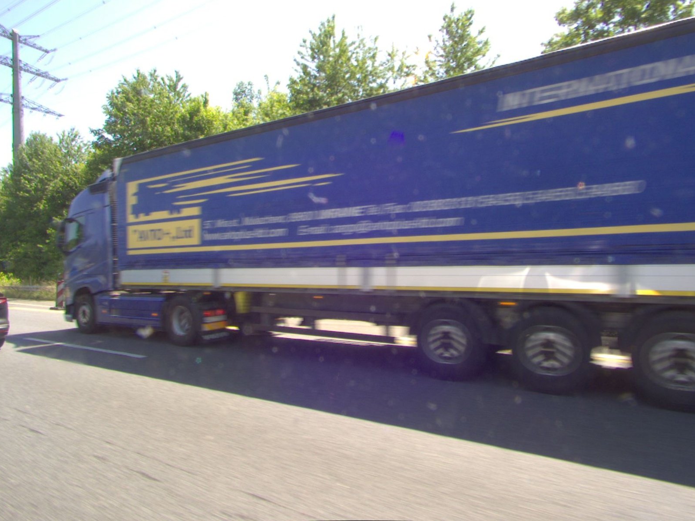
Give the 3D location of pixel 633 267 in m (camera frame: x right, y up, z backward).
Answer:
(3.27, -0.08, -4.78)

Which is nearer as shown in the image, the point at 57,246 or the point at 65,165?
the point at 57,246

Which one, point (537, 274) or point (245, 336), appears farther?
point (245, 336)

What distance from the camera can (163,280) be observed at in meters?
9.16

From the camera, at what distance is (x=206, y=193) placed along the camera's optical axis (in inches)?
331

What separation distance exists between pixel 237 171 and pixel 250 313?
2.95 metres

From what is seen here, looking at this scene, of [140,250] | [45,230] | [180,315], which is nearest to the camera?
[180,315]

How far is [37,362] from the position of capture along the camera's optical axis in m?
7.23

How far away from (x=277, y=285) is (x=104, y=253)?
219 inches

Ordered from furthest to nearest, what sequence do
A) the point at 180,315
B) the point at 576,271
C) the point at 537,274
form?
the point at 180,315
the point at 537,274
the point at 576,271

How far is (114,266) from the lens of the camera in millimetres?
10165

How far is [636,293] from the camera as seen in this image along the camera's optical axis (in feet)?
14.9

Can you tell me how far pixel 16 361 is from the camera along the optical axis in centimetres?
728

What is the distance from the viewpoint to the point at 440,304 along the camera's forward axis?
6.29 meters

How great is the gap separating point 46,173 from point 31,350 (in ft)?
139

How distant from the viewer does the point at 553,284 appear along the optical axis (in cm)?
525

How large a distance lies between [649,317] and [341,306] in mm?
4362

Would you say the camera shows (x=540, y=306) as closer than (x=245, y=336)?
Yes

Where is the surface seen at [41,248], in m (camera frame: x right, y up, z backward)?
(-27.50, 1.00, -39.15)

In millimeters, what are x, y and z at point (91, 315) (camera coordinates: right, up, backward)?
(-6408, -1333, -10835)

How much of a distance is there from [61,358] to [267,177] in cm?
470

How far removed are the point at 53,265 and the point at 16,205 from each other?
15.0m

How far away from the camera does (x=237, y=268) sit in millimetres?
7924
